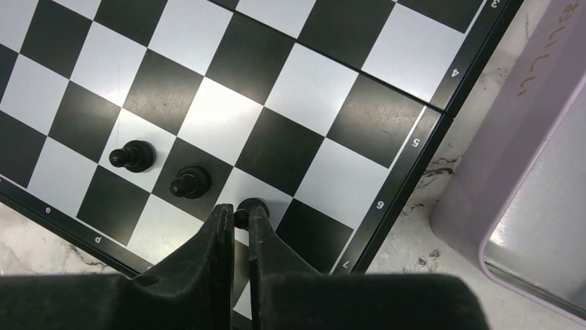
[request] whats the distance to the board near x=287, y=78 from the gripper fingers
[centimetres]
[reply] 6.4 centimetres
